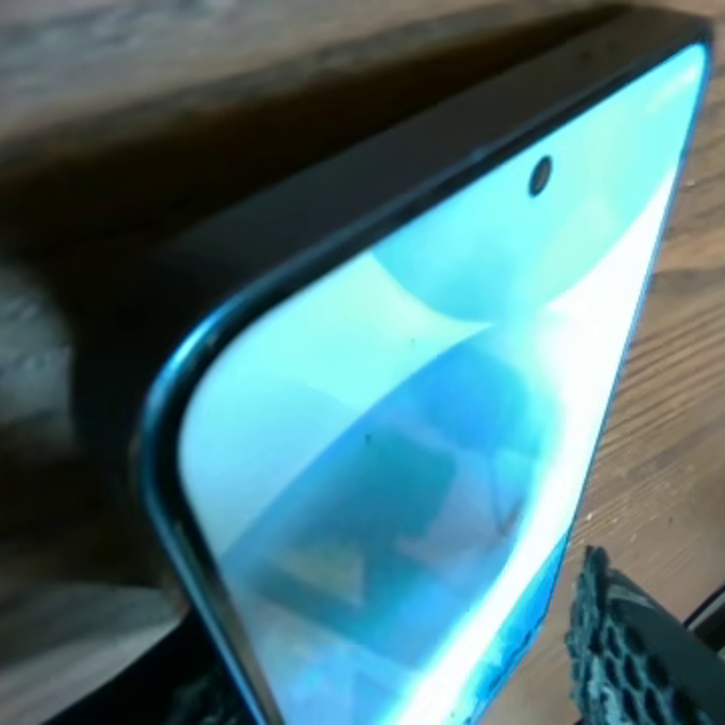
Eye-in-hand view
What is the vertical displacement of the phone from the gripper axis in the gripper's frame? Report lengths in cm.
4.8cm up
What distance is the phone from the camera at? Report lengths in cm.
Approximately 5.5cm
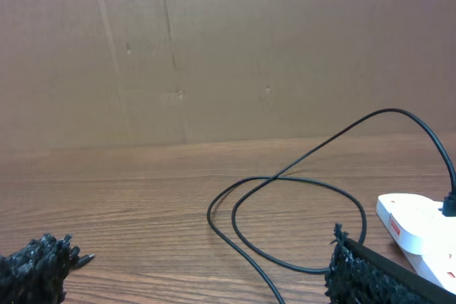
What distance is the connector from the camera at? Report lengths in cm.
Approximately 25.9cm
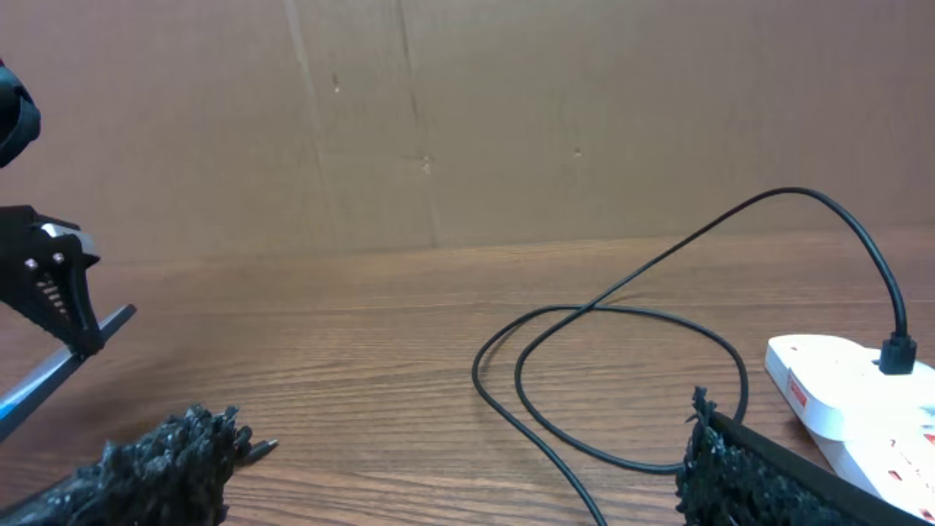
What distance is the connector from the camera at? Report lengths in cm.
Approximately 25.8cm
